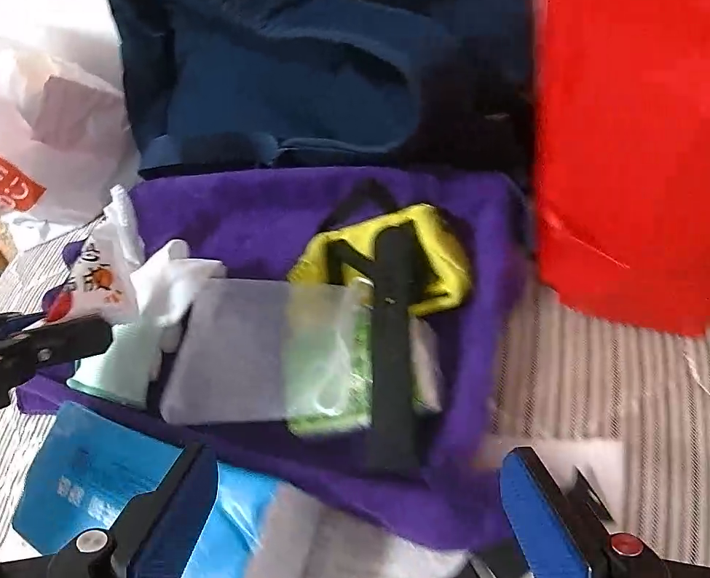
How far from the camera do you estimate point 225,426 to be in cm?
22.4

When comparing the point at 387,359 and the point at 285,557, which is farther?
the point at 387,359

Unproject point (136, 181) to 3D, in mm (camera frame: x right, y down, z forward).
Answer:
(-244, -125, 452)

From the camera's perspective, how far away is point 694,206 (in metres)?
0.147

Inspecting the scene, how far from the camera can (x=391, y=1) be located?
0.862 feet

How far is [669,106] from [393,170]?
19.1 centimetres

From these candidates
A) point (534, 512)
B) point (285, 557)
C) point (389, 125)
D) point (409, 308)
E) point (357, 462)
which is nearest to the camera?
point (534, 512)

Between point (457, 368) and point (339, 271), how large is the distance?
0.095 meters

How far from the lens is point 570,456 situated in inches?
7.22

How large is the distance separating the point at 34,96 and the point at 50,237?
18.6 cm

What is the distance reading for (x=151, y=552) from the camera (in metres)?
0.066

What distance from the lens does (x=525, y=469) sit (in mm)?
92

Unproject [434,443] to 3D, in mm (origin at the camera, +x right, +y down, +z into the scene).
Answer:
(35, 67, 185)

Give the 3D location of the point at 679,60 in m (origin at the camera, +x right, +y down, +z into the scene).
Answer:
(0.110, -0.082, 0.109)

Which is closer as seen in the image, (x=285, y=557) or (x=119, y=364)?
(x=285, y=557)

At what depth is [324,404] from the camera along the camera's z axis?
0.682 ft

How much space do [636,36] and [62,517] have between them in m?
0.314

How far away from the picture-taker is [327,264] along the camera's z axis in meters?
0.272

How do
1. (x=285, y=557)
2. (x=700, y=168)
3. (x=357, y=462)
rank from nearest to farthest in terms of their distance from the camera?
(x=700, y=168), (x=285, y=557), (x=357, y=462)

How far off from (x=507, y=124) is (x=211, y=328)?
23.1 centimetres

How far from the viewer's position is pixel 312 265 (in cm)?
25.8

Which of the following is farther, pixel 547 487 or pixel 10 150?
pixel 10 150

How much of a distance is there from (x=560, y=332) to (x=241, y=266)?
0.719 feet
